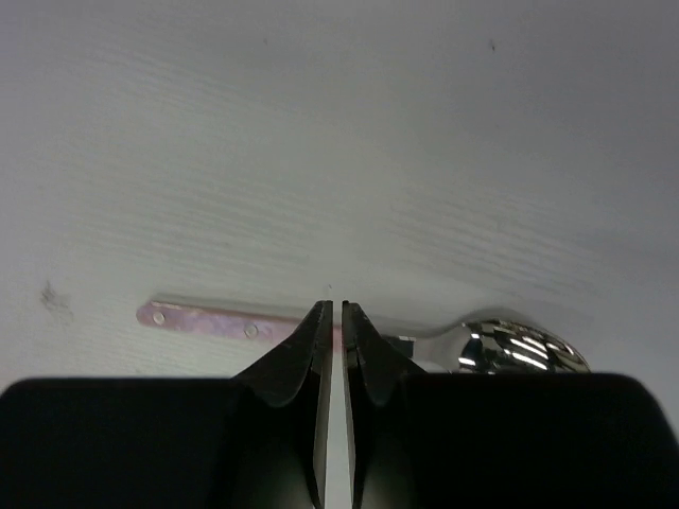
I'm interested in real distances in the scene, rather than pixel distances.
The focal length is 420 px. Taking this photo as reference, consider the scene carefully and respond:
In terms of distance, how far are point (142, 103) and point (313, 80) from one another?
7.9 centimetres

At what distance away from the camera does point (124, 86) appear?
0.615ft

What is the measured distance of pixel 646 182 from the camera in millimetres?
185

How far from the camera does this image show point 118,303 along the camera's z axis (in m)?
0.208

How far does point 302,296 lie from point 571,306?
128 millimetres

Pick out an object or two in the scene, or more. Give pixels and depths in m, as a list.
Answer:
- pink-handled silver spoon (212, 318): 0.205 m

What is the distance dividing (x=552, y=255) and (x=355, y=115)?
0.364 feet

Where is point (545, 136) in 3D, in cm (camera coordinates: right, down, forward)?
(9.3, -5.1, 18.3)

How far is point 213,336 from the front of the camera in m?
0.208

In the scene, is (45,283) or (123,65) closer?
(123,65)

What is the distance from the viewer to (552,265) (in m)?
0.194

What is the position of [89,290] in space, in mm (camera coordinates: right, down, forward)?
(-123, 19, 207)

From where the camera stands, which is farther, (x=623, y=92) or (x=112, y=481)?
(x=623, y=92)

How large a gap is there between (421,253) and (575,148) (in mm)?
82

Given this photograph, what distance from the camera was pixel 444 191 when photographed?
0.623ft

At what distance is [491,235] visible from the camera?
19.3 centimetres

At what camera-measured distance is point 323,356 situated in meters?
0.108

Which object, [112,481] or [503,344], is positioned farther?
[503,344]
